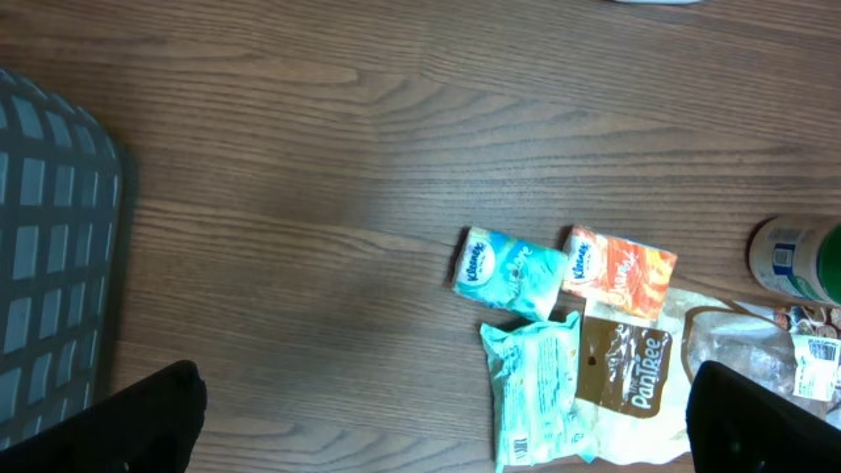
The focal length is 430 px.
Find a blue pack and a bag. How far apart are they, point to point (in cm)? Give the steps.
Blue pack: at (511, 271), depth ≈ 31.3 cm
Bag: at (631, 368), depth ≈ 33.4 cm
Difference in the image plane ≈ 12.6 cm
Depth difference = 33.4 - 31.3 = 2.1 cm
Straight-line distance = sqrt(difference in the image plane^2 + depth difference^2) = sqrt(12.6^2 + 2.1^2) = 12.8 cm
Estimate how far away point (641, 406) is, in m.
0.329
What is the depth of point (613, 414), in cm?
33.6
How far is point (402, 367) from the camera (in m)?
0.344
